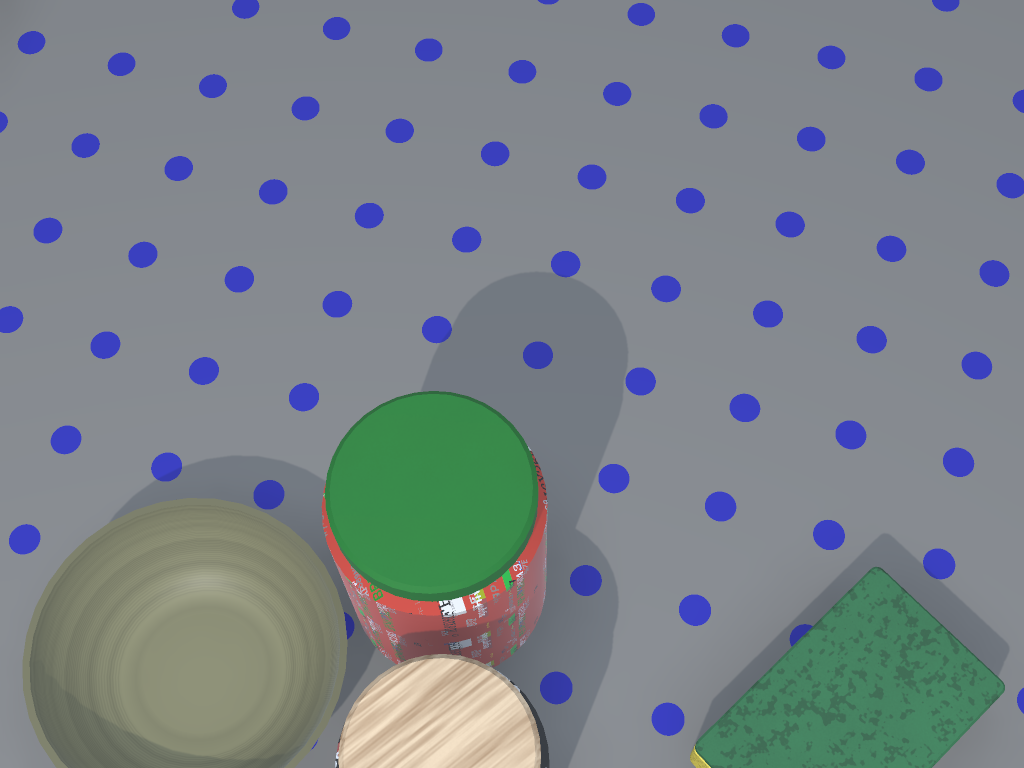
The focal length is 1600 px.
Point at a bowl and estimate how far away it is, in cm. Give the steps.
Position in the image: (186, 643)
Edge pixels: (27, 633), (345, 633)
Size in the image = 345 - 27 = 318 px
True size ≈ 13.1 cm
Distance = focal length × true size / size in the image = 1600 × 13.1 / 318 = 65.9 cm
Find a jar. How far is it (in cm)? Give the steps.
Position in the image: (439, 528)
Edge pixels: (323, 527), (546, 530)
Size in the image = √((546 - 323)² + (530 - 527)²) = 223 px
True size ≈ 8.3 cm
Distance = focal length × true size / size in the image = 1600 × 8.3 / 223 = 59.6 cm
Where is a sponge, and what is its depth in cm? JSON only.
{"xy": [858, 691], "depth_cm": 65.9}
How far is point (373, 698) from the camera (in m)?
0.580
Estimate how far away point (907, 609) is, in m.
0.672
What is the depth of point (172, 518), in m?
0.690
